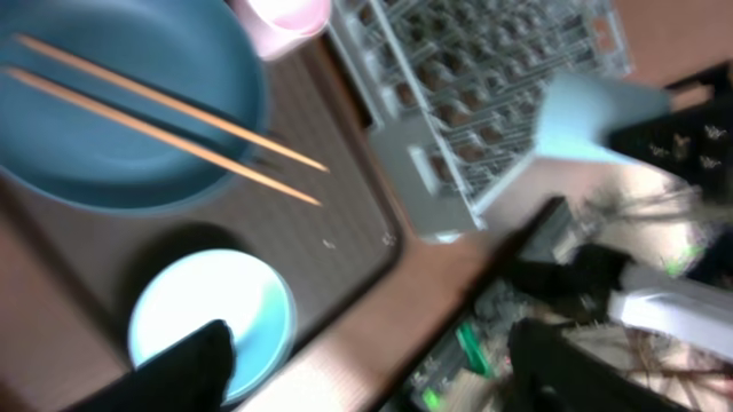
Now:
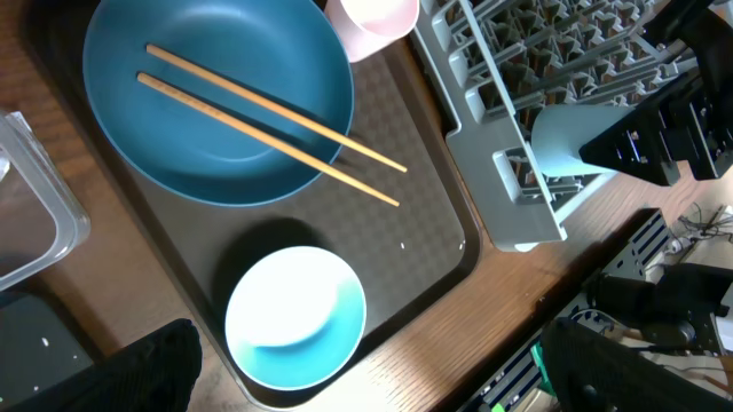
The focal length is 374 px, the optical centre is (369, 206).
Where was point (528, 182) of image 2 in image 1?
[447, 176]
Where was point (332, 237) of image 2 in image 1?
[252, 240]
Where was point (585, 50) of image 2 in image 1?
[496, 51]
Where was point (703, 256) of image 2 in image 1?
[605, 237]
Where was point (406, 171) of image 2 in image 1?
[326, 169]
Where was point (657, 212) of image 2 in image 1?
[565, 199]
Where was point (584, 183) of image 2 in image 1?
[499, 175]
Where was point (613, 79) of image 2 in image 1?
[522, 78]
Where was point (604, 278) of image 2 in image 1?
[520, 263]
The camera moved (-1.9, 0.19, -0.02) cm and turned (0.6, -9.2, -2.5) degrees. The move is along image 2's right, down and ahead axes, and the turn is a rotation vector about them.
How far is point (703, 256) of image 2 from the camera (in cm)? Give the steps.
Match in image 1: (605, 237)
Lens distortion: small
Corrected for the turn = (605, 237) rotated by (-0.6, 9.2, 2.5) degrees = (698, 258)
Shift in x = 698 - 703 = -5 px, too small to triangulate
Depth by eye ≈ 206.2 cm
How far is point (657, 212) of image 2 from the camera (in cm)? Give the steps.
Match in image 1: (565, 199)
Lens distortion: small
Corrected for the turn = (565, 199) rotated by (-0.6, 9.2, 2.5) degrees = (649, 213)
Shift in x = 649 - 657 = -8 px, too small to triangulate
Depth by eye ≈ 58.5 cm
